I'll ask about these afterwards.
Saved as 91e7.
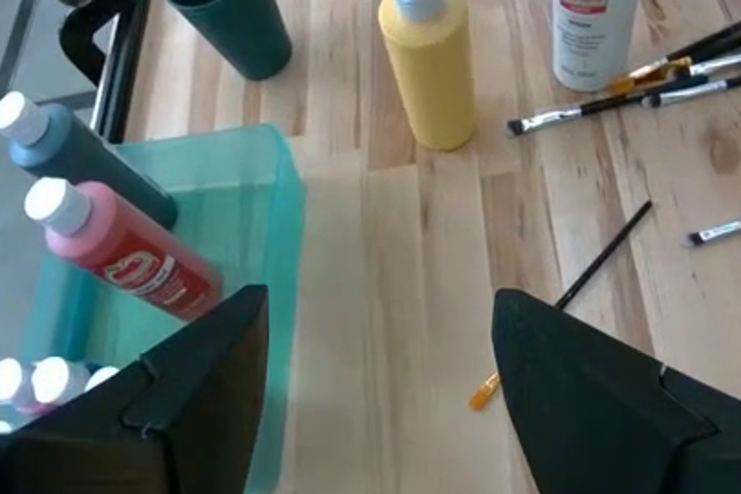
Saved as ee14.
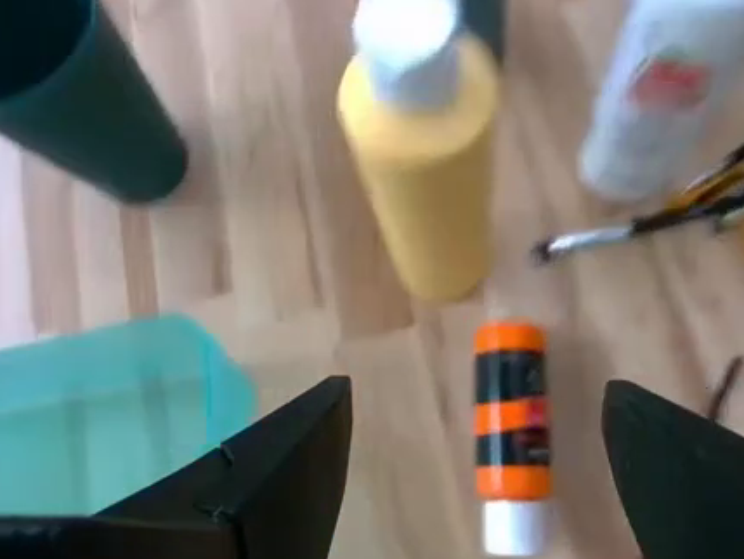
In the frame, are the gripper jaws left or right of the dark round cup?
right
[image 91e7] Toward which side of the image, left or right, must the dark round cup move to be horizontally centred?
right
